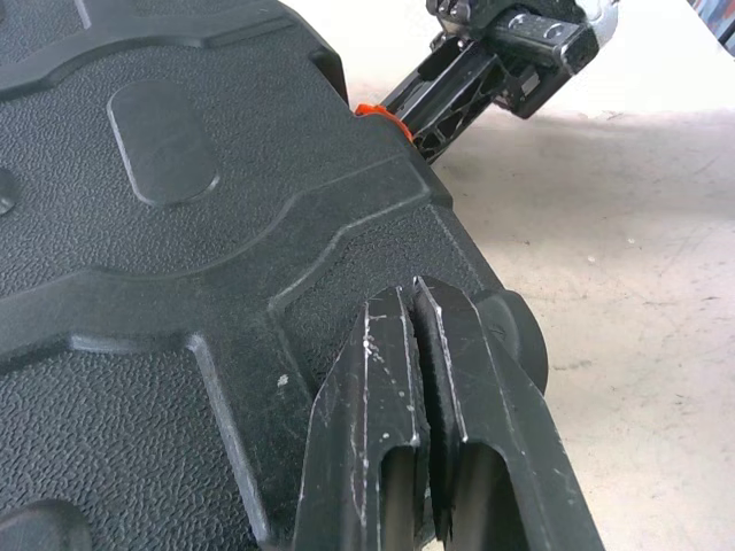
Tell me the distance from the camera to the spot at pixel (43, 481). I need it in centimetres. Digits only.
8.2

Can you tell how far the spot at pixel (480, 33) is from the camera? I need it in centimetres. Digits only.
16.4

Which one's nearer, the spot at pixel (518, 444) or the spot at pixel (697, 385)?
spot at pixel (518, 444)

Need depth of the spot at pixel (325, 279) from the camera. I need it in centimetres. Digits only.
11.2

